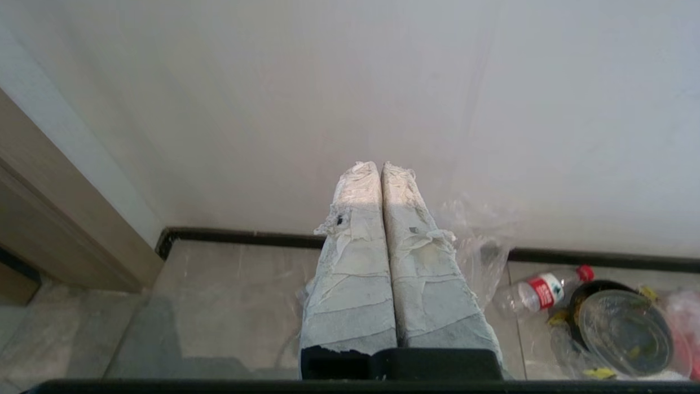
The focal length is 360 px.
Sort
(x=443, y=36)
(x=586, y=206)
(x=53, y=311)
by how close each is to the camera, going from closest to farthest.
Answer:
(x=443, y=36)
(x=586, y=206)
(x=53, y=311)

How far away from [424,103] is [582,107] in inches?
8.63

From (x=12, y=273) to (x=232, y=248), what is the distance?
0.46 meters

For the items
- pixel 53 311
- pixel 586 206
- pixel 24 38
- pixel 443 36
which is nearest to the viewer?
pixel 443 36

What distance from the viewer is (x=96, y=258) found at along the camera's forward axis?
0.69m

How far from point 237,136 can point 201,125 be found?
61 mm

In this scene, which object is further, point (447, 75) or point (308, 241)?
point (308, 241)

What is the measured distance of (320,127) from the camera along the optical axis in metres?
0.58

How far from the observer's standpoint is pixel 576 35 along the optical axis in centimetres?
43.0

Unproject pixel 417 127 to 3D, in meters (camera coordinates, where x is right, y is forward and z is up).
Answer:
(0.102, 0.563, 0.107)

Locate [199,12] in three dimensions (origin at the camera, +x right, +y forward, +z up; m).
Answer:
(-0.187, 0.450, 0.230)

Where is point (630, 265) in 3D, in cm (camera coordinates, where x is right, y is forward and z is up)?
(61.7, 80.1, -15.0)

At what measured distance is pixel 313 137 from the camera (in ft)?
1.98

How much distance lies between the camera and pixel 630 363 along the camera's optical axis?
628 millimetres

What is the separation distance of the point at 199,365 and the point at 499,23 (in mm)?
781

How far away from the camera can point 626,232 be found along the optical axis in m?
0.74

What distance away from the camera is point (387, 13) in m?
0.43

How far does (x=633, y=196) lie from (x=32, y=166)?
97.9 cm

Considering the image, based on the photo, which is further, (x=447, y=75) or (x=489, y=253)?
(x=489, y=253)

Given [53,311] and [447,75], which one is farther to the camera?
[53,311]

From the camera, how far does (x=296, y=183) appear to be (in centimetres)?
70.5

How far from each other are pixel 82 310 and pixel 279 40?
0.77m

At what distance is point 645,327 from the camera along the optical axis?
2.165 ft
